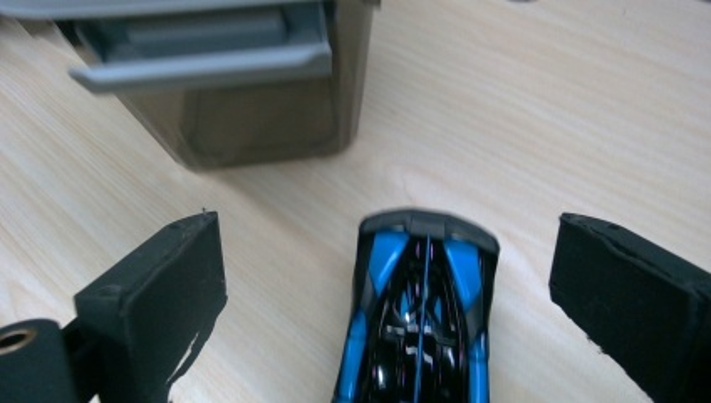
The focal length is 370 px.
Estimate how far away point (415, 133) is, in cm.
25.5
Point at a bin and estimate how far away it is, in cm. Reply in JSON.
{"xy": [233, 73], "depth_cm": 13.0}
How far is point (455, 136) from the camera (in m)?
0.253
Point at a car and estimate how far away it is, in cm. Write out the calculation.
Pixel: (416, 348)
Endpoints: (352, 304), (488, 313)
Apparent span = √((488 − 352)² + (313 − 304)²) = 136 px
True span ≈ 6.1 cm
Depth = focal length × true span ÷ apparent span = 370 × 6.1 ÷ 136 = 16.6 cm
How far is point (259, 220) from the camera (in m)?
0.218
